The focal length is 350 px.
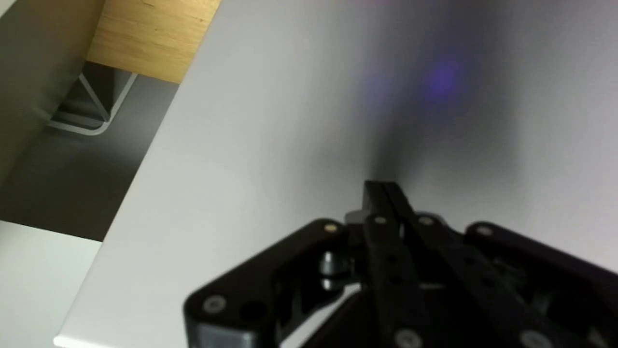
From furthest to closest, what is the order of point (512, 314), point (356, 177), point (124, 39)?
point (124, 39), point (356, 177), point (512, 314)

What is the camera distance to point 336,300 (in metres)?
0.13

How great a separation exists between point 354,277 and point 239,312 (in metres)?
0.05

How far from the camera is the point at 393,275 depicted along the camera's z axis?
9.1 cm

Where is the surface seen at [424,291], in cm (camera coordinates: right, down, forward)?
(3.0, 3.0, 9.3)

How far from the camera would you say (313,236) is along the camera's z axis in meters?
0.12

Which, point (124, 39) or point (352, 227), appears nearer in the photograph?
point (352, 227)

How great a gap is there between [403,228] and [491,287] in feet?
0.17

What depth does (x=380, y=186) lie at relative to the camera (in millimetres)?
164

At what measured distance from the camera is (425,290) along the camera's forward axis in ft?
0.31

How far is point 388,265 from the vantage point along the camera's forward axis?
0.309ft

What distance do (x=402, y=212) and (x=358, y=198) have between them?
5.9cm

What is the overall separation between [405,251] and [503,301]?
0.03 m

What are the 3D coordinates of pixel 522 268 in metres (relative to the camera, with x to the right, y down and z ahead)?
(0.064, 0.028, 0.108)

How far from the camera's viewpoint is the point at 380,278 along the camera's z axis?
0.293ft

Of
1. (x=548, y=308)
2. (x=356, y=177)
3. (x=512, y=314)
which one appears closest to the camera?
(x=512, y=314)

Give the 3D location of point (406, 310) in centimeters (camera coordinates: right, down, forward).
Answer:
(2.0, 2.9, 7.6)

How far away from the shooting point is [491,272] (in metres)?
0.09

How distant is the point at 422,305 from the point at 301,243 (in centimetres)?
4.4

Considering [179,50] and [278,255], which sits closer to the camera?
[278,255]

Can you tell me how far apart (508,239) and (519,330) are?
50 mm

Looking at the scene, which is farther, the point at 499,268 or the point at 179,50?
the point at 179,50

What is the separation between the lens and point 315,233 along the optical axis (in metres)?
0.12
